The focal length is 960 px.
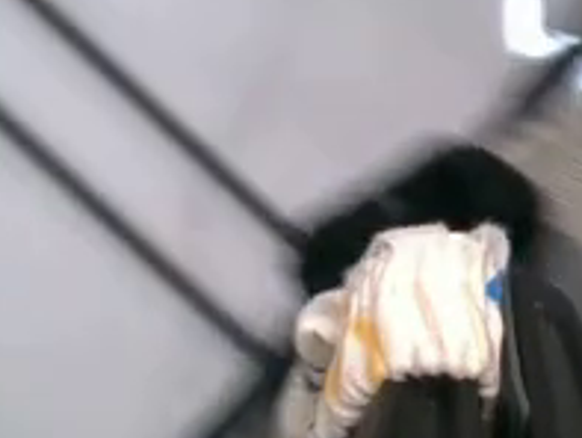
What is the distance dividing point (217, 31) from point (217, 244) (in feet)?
0.978

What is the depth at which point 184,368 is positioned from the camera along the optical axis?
991 mm

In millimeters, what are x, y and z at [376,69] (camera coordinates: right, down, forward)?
(118, -196, 1298)

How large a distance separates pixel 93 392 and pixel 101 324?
0.072 meters

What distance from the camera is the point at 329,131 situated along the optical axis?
1218 mm

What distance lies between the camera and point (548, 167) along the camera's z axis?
0.807 metres

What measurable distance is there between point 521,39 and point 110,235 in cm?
72.8

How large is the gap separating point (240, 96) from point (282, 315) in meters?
0.289

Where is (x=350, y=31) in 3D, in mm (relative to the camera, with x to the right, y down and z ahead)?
(84, -249, 1317)

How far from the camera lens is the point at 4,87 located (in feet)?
3.516

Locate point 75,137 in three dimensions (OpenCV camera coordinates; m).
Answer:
(-0.227, -0.084, 1.075)

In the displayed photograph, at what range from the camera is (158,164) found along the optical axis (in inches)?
43.15

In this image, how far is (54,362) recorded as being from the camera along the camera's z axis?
94.5 cm

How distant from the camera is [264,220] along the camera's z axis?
110.6 centimetres

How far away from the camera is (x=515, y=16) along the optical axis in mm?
1450

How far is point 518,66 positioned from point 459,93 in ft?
0.437

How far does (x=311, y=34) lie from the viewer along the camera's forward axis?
1.284 metres
